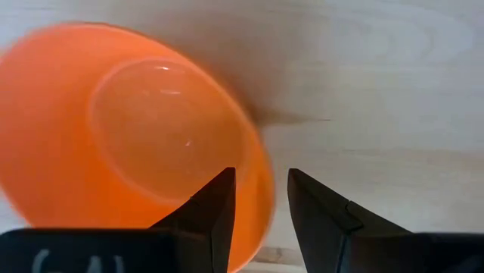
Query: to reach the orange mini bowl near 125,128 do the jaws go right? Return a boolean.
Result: False
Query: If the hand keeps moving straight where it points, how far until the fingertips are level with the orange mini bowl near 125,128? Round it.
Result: Roughly 4 cm.
